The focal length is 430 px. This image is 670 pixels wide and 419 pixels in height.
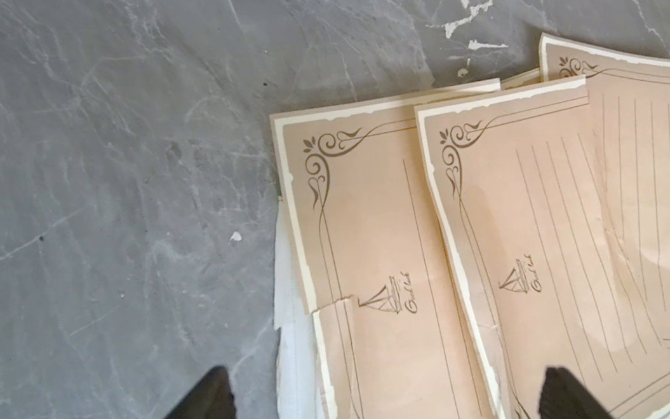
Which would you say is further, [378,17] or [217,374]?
[378,17]

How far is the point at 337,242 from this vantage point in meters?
0.209

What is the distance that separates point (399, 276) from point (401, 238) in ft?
0.058

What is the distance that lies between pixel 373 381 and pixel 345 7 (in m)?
0.182

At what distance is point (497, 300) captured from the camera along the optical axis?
0.208 metres

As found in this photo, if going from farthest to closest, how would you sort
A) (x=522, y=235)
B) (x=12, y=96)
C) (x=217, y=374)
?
(x=522, y=235) → (x=12, y=96) → (x=217, y=374)

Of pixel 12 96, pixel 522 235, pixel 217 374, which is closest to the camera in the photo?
pixel 217 374

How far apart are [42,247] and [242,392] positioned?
0.101 metres

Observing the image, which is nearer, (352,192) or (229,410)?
(229,410)

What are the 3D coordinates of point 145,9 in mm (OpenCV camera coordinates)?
(-90, -91, 207)

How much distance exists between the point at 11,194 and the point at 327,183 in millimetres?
130

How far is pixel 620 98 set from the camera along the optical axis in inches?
9.94

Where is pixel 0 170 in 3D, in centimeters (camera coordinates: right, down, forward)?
(-13.6, -1.7, 19.1)

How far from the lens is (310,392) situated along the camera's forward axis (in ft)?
0.684

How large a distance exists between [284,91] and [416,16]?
0.304 ft

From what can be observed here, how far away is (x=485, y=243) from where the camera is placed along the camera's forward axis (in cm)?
21.0

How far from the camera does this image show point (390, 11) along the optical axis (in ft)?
0.777

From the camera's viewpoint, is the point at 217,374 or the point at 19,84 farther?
the point at 19,84

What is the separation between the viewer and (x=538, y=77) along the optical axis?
0.244 meters

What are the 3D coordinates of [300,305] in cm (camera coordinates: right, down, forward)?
(-1.4, 4.0, 20.9)

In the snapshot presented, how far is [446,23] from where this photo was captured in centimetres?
24.5

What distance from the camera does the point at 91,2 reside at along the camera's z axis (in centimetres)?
20.2

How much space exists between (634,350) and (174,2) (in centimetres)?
30.1
